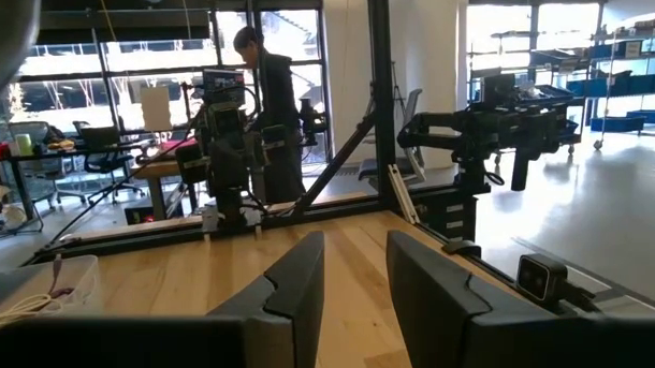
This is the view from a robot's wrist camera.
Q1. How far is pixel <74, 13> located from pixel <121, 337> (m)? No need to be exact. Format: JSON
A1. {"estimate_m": 4.8}

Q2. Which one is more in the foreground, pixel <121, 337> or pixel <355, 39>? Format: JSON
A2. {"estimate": "pixel <121, 337>"}

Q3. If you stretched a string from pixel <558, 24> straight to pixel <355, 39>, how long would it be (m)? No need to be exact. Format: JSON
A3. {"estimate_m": 2.6}

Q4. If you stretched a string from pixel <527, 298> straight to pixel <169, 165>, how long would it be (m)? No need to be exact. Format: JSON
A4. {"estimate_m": 1.8}

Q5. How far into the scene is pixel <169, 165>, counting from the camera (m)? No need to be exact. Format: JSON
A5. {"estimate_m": 1.8}

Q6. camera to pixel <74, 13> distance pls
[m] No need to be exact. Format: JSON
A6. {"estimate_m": 3.6}

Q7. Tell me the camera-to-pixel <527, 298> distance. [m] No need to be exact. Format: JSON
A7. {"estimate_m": 0.4}

